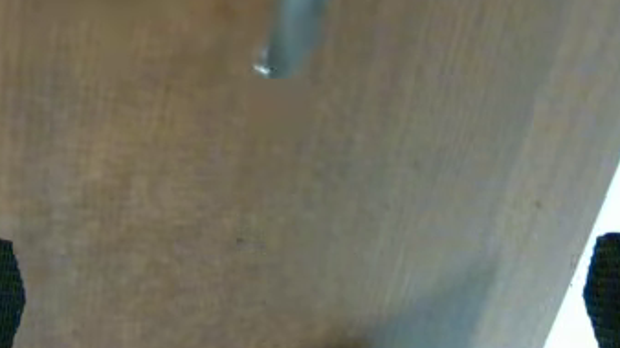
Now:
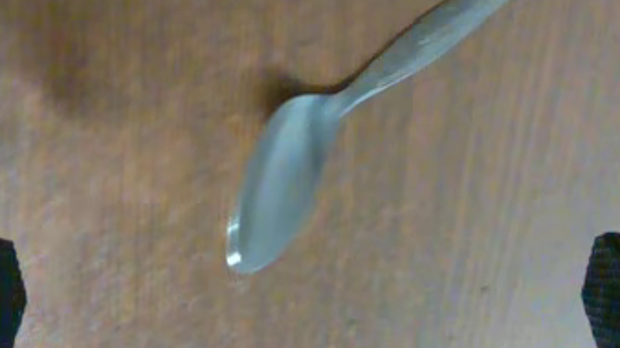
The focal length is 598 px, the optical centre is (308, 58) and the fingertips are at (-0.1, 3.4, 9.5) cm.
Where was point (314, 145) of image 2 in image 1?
[317, 2]
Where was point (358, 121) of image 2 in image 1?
out of view
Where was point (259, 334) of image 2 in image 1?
[247, 170]
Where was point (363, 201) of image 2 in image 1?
[340, 65]
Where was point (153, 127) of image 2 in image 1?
out of view
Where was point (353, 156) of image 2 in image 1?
[337, 22]
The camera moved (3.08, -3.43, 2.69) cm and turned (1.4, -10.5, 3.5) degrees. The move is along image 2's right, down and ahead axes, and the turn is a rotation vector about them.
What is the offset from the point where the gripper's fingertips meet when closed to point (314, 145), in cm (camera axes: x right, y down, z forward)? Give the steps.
In image 1: (317, 2)
Lens distortion: small
Without the rotation = (317, 2) rotated by (-1.4, 10.5, -3.5) degrees = (425, 12)
Parallax in y = 12 - 145 = -133 px
Pixels from centre = 12 - 58 = -46 px
Depth = (focal length × move down - pixels from centre × move ahead) / parallax = (598 × (-3.43) - (-46) × 2.69) / (-133) = (-2051.14 - (-123.74)) / (-133) = -1927.4 / (-133) = 14.5 cm
Right of the camera = (x - centre x) × depth / focal length = (314 - 308) × 14.5 / 598 = 0.1 cm
Down from the camera = (y - centre y) × depth / focal length = (145 - 58) × 14.5 / 598 = 2.1 cm
From the fingertips = (right, down, depth) - fingertips = (0.1, 2.1, 14.5) - (-0.1, 3.4, 9.5) = (0.2, -1.3, 5.0) cm
Between the fingers? no
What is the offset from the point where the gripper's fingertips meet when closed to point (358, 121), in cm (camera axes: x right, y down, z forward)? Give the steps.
In image 1: out of view, so can't triangulate
Depth ≈ 15.3 cm
Right of the camera = (x - centre x) × depth / focal length = (358 - 308) × 15.3 / 598 = 1.3 cm
Down from the camera = (y - centre y) × depth / focal length = (121 - 58) × 15.3 / 598 = 1.6 cm
From the fingertips = (right, down, depth) - fingertips = (1.3, 1.6, 15.3) - (-0.1, 3.4, 9.5) = (1.4, -1.8, 5.8) cm
Between the fingers? no
